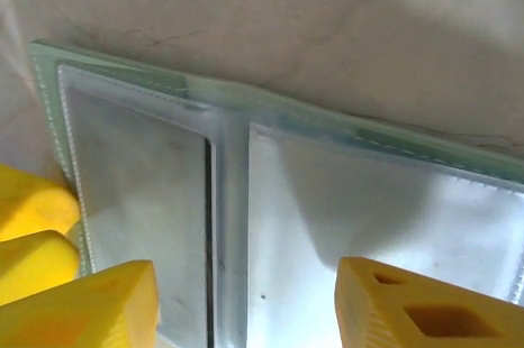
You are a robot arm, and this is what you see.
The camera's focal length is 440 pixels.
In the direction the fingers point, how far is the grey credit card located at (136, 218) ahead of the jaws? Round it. 4 centimetres
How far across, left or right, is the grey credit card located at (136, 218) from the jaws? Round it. Left 3 centimetres
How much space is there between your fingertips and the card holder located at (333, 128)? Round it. 4 centimetres
